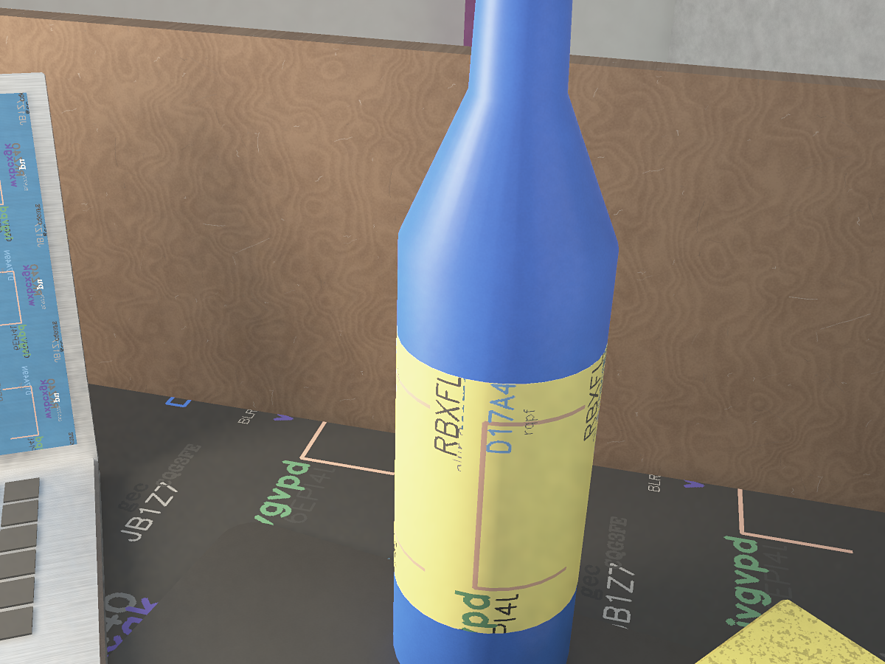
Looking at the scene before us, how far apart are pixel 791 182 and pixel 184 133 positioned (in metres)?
0.324

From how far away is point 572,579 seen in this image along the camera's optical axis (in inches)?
15.22

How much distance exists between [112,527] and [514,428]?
253 millimetres

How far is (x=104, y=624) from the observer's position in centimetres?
41.3

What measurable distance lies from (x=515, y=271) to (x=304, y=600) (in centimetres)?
21.3

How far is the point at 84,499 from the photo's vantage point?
0.484m

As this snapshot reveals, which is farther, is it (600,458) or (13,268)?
(600,458)

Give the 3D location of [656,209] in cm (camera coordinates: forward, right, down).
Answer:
(50.6, 11.0, -6.3)

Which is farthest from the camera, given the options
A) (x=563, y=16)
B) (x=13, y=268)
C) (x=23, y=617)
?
(x=13, y=268)

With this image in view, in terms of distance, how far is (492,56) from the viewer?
0.984ft

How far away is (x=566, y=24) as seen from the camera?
29.9 cm

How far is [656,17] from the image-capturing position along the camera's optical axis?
3.718m

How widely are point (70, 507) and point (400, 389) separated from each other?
0.215m

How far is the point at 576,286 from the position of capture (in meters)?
0.314

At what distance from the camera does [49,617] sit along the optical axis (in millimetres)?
413

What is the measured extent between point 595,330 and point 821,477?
286 mm

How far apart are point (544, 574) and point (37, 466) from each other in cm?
28.3

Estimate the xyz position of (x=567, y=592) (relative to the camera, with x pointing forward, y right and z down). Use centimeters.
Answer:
(38.6, 4.9, 10.2)

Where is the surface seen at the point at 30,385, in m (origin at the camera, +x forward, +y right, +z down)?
(0.497, -0.207, 0.027)

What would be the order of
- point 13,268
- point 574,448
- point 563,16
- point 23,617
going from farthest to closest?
point 13,268 > point 23,617 > point 574,448 > point 563,16

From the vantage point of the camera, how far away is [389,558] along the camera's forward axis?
474 millimetres

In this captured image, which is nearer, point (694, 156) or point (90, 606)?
point (90, 606)
